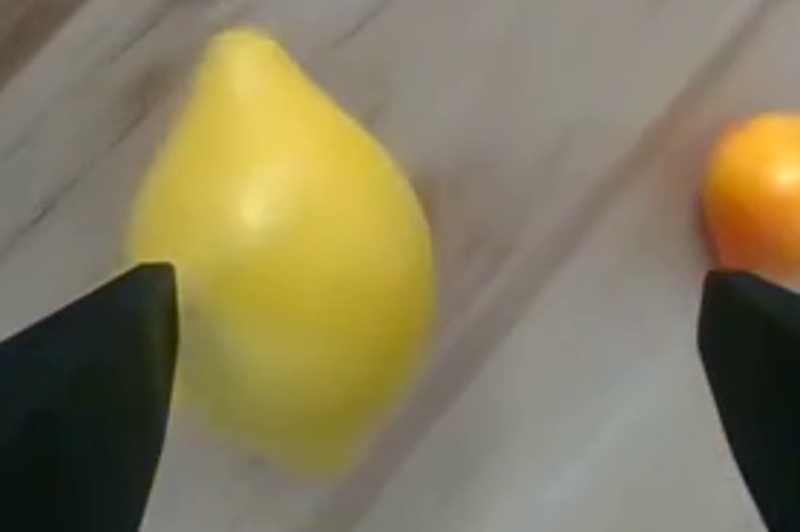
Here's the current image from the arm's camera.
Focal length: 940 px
1. Say the depth of the lemon seen at (280, 286).
12.0 cm.
2. Planning a pinch grasp: is the lemon seen at (280, 286) narrower than the 6 cm finger gap? Reply YES or NO.
YES.
